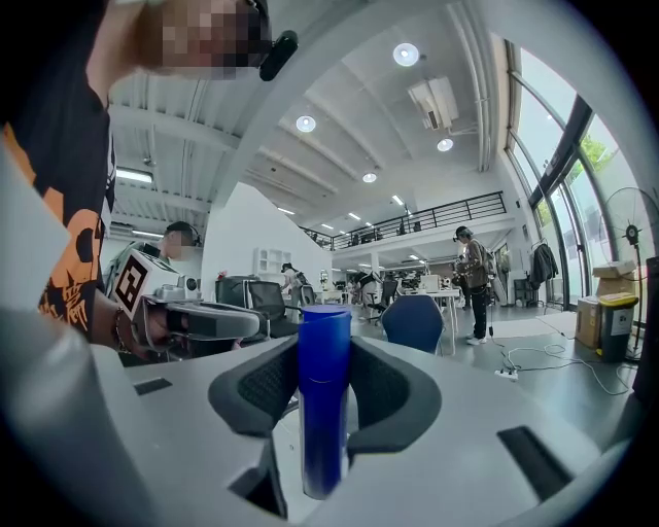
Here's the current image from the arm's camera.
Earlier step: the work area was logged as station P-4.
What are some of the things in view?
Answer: Gripper, cylinder, chairs, people, fan, boxes, bin
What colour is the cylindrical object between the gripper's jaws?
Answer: Blue
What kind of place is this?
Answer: A large indoor workspace with a mezzanine
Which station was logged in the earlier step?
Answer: P-4
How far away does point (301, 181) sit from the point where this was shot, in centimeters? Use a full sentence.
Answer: The estimated depth of point (301, 181) from the camera is 606 centimeters.
